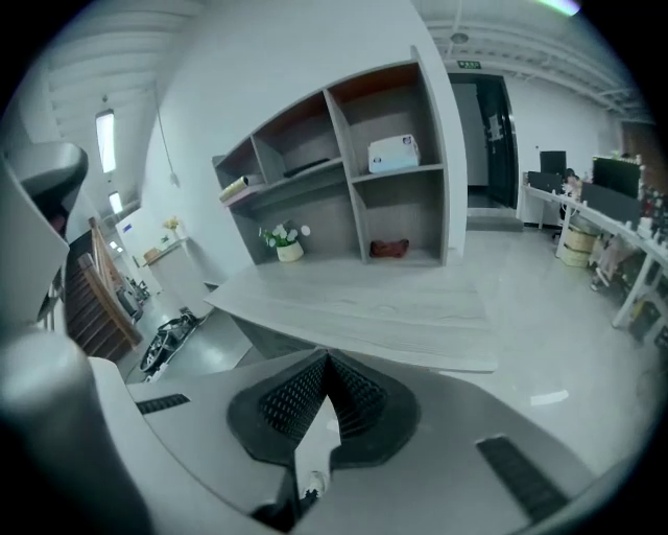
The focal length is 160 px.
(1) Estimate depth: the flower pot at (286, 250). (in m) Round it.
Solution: 0.69 m.
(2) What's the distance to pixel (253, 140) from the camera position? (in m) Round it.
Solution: 0.43 m.
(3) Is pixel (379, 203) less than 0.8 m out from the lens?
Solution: Yep.
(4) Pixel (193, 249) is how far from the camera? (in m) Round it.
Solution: 1.43 m.
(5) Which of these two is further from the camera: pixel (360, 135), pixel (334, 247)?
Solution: Pixel (334, 247).
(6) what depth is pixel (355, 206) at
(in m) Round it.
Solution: 0.43 m.
